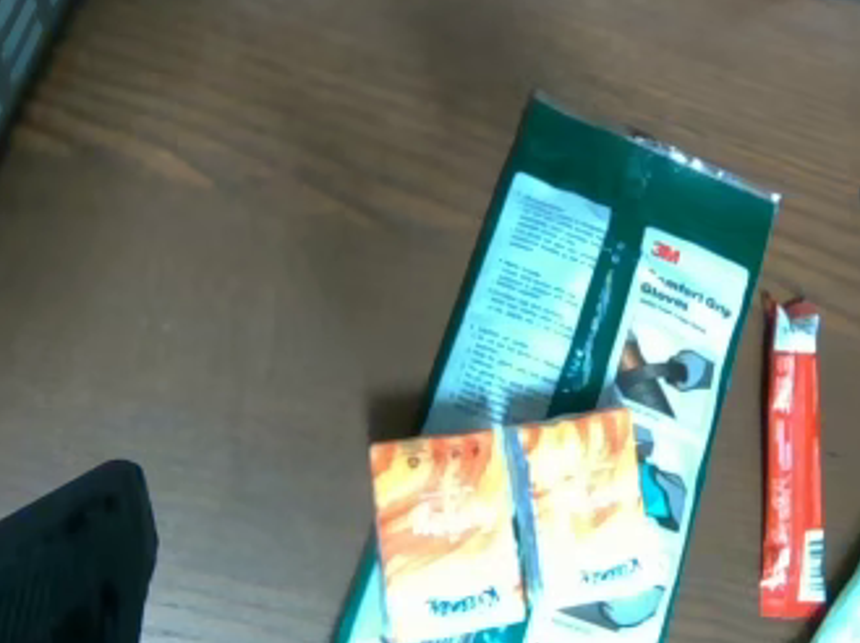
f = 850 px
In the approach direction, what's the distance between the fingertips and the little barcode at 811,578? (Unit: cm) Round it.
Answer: 21
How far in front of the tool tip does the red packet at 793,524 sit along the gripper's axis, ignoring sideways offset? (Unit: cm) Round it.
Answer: 22
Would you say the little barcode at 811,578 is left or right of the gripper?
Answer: right
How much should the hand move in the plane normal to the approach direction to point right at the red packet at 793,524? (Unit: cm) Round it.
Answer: 13 to the right and 24 down
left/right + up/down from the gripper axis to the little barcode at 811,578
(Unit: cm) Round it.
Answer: 14 to the right and 26 down
